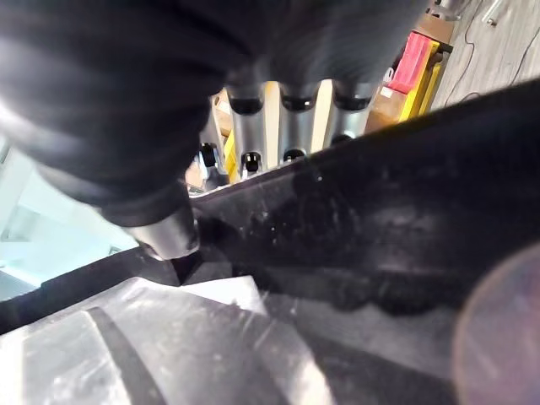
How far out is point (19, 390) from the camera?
0.082m

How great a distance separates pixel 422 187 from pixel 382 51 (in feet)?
0.164

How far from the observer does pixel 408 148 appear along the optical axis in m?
0.063

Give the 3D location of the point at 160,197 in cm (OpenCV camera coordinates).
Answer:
(-3.0, -0.6, 8.3)

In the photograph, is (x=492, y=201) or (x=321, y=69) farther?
(x=321, y=69)

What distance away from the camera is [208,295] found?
0.447 feet

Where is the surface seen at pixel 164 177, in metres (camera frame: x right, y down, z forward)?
(-0.027, -0.011, 0.076)

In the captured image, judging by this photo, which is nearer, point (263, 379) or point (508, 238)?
point (508, 238)

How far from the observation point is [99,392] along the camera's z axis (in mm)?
106

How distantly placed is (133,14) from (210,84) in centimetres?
2.1

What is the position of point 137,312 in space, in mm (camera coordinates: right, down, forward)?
(-66, 54, 148)

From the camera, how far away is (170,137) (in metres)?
0.068

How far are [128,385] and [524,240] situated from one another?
0.454 feet

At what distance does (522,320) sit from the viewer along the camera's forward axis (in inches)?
2.59

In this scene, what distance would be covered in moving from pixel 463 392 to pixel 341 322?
0.036m

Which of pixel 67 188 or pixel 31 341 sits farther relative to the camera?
pixel 31 341

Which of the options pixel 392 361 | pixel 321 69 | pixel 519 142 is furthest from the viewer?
pixel 321 69

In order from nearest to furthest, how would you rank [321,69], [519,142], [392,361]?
[519,142] → [392,361] → [321,69]

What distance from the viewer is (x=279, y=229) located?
0.333ft

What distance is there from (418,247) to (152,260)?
0.144 m

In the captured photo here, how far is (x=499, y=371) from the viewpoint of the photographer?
67mm

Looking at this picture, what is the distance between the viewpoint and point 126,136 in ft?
0.203

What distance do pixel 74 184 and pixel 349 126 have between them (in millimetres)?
113
